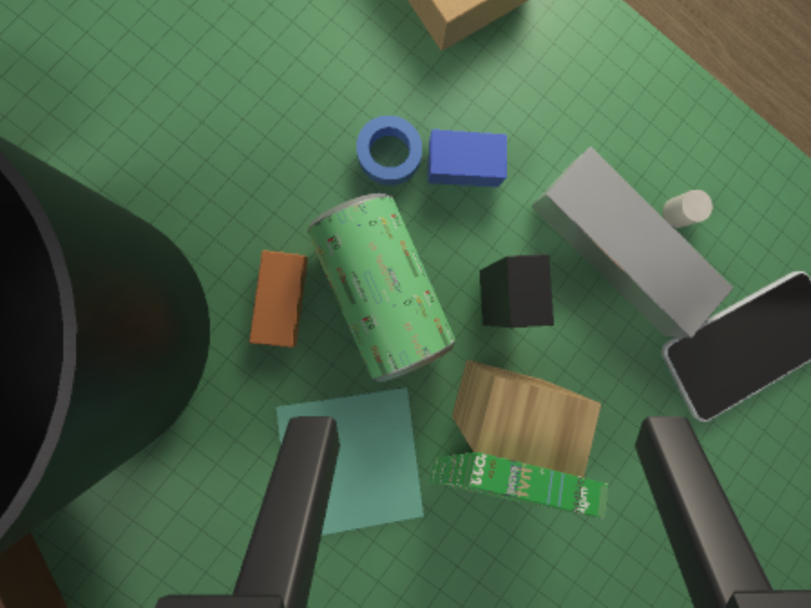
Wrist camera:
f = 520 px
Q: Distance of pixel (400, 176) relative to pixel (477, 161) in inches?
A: 2 inches.
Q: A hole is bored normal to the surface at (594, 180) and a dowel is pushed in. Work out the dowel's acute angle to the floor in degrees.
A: 90°.
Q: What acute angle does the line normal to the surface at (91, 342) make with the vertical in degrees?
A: 86°.
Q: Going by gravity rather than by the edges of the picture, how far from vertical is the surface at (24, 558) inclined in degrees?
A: 0°.
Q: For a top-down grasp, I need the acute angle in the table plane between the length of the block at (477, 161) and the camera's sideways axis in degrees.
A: 2°.
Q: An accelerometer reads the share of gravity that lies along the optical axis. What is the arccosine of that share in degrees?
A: 2°.
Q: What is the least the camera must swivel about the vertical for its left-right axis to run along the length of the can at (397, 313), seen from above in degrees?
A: 66°.
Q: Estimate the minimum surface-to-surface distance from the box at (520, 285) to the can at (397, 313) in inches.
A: 1 inch.
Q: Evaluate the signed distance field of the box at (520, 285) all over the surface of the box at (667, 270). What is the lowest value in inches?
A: 2 inches.
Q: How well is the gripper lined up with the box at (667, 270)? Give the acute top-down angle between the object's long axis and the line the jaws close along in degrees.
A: 43°.
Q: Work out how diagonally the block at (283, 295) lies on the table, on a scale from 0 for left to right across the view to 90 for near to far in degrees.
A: 83°.
